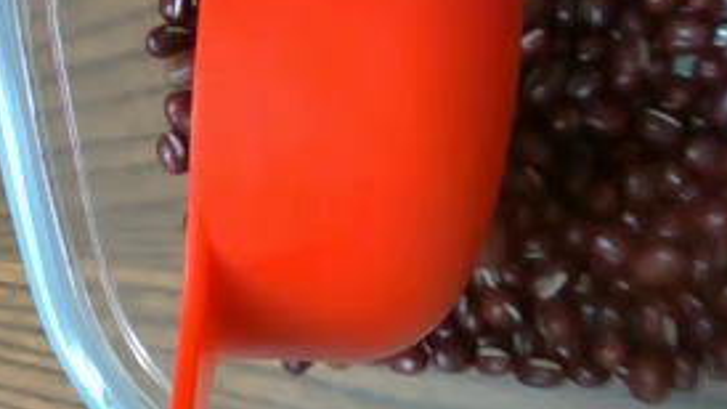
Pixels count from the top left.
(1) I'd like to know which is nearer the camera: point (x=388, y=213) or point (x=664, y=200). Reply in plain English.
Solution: Measured from the camera, the closer of point (x=388, y=213) and point (x=664, y=200) is point (x=388, y=213).
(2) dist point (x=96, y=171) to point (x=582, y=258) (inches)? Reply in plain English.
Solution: As the crow flies, point (x=96, y=171) to point (x=582, y=258) is 5.2 in.
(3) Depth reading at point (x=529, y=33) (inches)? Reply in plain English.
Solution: Point (x=529, y=33) is at a depth of 5.8 in.
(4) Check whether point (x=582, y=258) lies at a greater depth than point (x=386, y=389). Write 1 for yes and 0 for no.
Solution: 0
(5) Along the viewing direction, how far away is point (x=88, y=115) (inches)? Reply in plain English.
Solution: The camera sees point (x=88, y=115) at a depth of 8.6 in.
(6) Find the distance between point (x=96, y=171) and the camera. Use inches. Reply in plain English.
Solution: Point (x=96, y=171) sits 8.7 in from the camera.
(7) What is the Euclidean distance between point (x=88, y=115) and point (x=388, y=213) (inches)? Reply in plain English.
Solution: The Euclidean distance from point (x=88, y=115) to point (x=388, y=213) measures 5.8 in.
